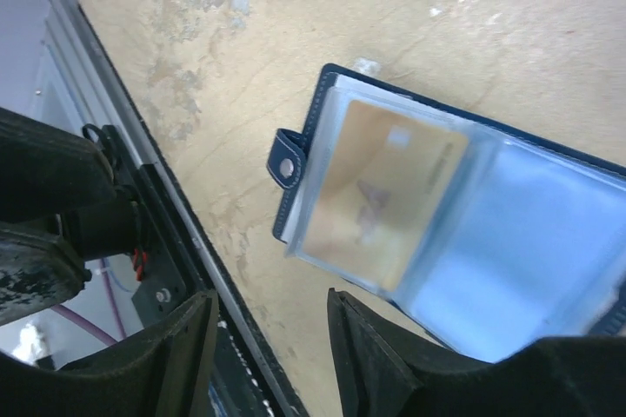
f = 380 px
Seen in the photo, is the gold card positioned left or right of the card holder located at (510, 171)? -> left
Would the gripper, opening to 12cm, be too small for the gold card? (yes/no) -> no
